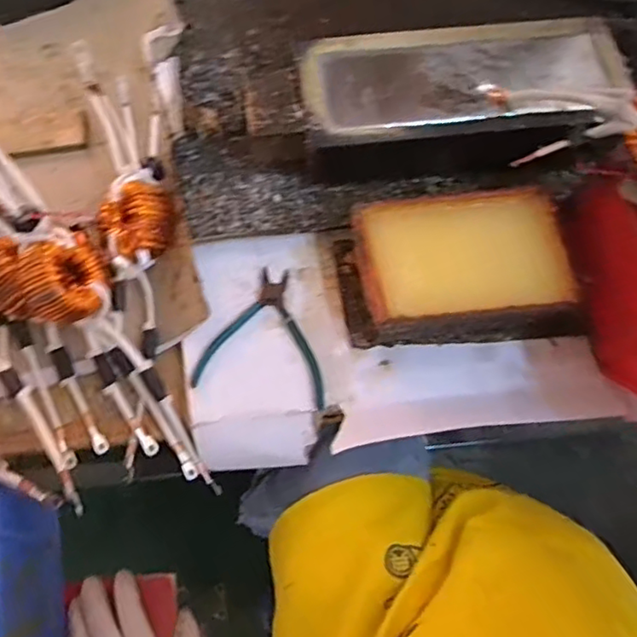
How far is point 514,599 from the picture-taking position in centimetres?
48.5

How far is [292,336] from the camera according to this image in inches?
23.63

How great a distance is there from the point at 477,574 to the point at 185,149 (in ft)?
1.679

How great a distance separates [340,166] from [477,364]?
255 mm

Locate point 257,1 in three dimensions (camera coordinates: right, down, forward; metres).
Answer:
(-0.079, -0.410, 0.762)

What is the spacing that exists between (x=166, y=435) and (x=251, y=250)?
0.676 ft

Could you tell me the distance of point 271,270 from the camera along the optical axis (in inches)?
24.65

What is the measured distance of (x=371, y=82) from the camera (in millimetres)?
621

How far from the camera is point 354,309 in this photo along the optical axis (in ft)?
2.008

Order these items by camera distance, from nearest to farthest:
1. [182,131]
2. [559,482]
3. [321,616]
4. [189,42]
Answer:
[321,616] < [182,131] < [189,42] < [559,482]

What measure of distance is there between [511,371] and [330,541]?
238 millimetres

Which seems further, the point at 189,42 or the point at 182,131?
the point at 189,42

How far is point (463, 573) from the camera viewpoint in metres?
0.510

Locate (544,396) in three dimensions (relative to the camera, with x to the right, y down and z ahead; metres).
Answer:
(0.211, 0.073, 0.587)

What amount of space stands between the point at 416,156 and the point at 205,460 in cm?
39.2

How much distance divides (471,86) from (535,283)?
220 mm

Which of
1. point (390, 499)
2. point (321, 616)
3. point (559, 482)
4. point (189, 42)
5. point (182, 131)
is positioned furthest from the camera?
point (559, 482)

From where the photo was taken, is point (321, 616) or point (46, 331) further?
point (46, 331)

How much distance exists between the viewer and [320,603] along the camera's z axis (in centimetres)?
50.9

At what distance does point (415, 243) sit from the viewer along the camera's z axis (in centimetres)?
61.9

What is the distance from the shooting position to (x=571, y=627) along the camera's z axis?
0.465 m

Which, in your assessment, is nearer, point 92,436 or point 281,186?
point 92,436

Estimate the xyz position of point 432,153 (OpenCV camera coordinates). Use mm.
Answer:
(123, -179, 663)
